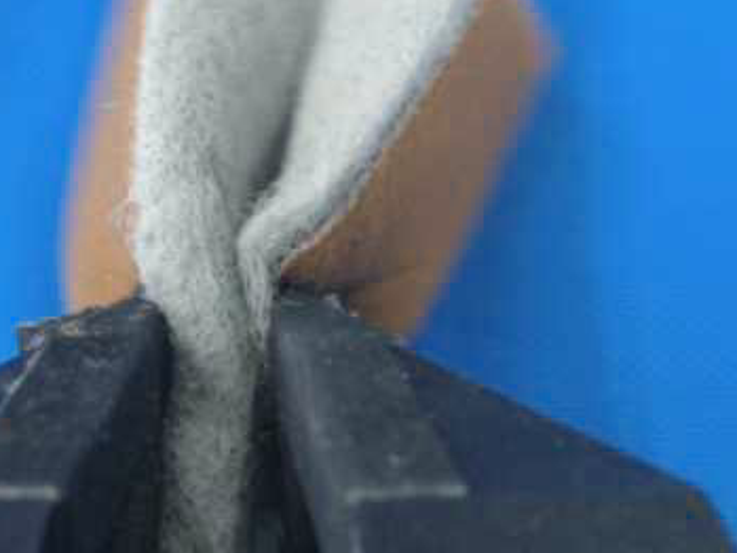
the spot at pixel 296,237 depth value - 15.4 cm
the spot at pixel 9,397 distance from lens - 10.3 cm
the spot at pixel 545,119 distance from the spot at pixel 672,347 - 3.2 cm
